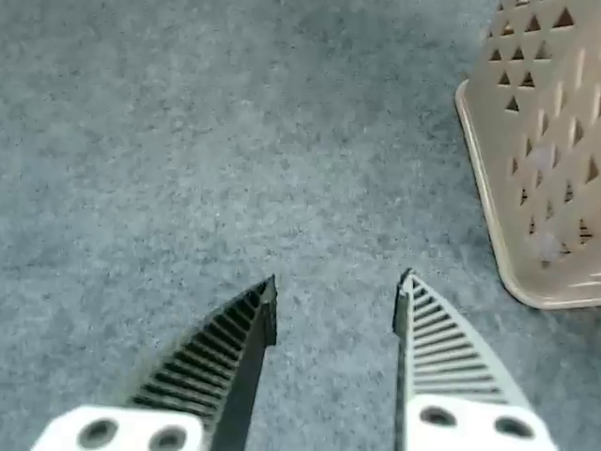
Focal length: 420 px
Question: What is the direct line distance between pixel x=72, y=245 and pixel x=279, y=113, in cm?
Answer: 14.1

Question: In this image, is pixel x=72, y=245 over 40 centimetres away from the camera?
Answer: no

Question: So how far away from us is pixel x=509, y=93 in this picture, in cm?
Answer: 20.1

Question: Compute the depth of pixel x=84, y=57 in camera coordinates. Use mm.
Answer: 290

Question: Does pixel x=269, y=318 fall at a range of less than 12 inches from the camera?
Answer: yes

